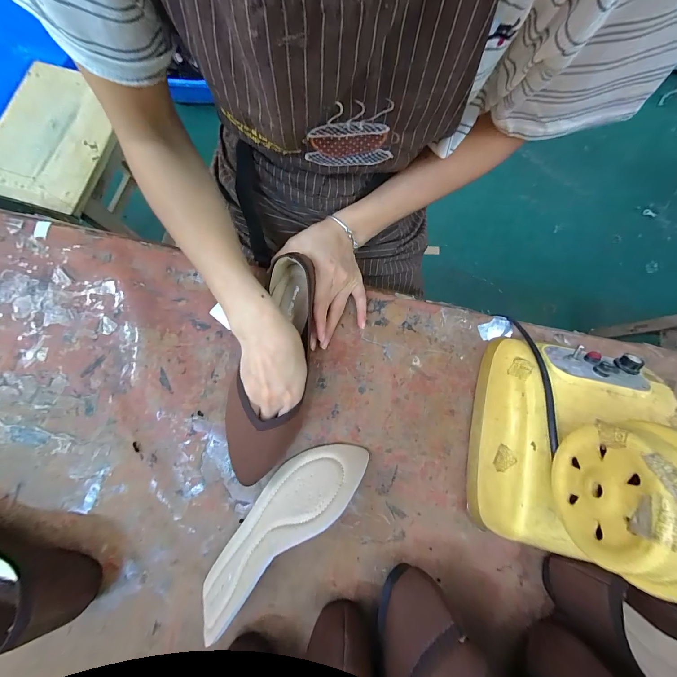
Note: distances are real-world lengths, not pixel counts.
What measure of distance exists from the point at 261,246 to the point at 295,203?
69 millimetres

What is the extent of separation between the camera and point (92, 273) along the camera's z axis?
37.2 centimetres

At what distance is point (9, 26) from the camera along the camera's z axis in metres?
1.15

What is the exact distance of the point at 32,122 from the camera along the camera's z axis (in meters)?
0.62

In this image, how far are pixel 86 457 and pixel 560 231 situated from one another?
5.264 ft

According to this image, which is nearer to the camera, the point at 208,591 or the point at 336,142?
the point at 336,142

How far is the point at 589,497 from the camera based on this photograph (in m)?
0.21

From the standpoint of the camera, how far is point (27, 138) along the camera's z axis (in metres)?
0.62

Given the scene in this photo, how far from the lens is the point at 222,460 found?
338 millimetres

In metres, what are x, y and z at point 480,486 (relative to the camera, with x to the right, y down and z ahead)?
(0.151, 0.157, 0.314)

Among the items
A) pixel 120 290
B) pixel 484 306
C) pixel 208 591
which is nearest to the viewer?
pixel 208 591

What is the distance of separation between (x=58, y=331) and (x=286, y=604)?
0.41 m

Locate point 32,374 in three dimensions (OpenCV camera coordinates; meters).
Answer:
(-0.364, 0.043, 0.351)

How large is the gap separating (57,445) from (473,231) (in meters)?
1.30

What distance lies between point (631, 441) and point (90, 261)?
56.1cm

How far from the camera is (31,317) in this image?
363 millimetres

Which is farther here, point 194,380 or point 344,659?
point 194,380

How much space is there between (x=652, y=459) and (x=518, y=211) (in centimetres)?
126.6

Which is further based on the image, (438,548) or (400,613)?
(438,548)

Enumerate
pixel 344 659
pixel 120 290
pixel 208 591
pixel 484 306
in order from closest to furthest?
pixel 344 659 → pixel 208 591 → pixel 120 290 → pixel 484 306

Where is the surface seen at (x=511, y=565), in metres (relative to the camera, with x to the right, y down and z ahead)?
(0.190, 0.249, 0.324)

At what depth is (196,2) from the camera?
175 mm

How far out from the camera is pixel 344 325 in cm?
36.8
